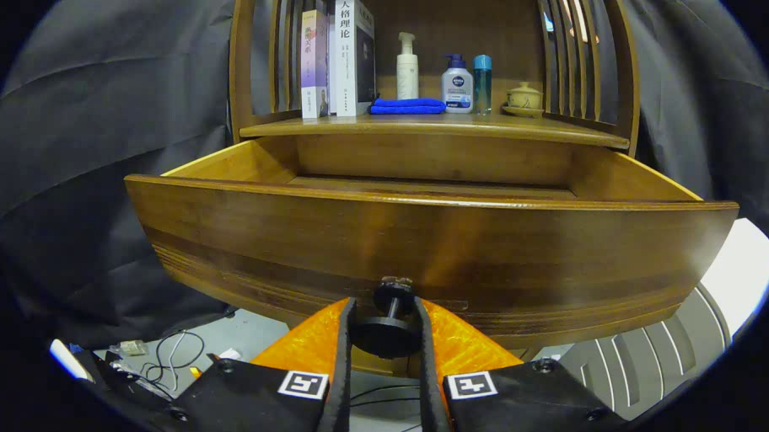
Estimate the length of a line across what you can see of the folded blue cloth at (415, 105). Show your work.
Real span ≈ 13.9 cm
Edges: (370, 107), (446, 105)
Apparent span = sqrt((446 - 370)^2 + (107 - 105)^2) = 76 px
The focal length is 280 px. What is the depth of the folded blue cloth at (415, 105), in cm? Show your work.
Depth = focal length * real span / apparent span = 280 * 13.9 / 76 = 51.2 cm
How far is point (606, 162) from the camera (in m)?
0.271
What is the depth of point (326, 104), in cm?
49.3
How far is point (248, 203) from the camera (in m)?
0.150
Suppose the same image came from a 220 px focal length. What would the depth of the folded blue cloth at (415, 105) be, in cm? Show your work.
Depth = focal length * real span / apparent span = 220 * 13.9 / 76 = 40.2 cm
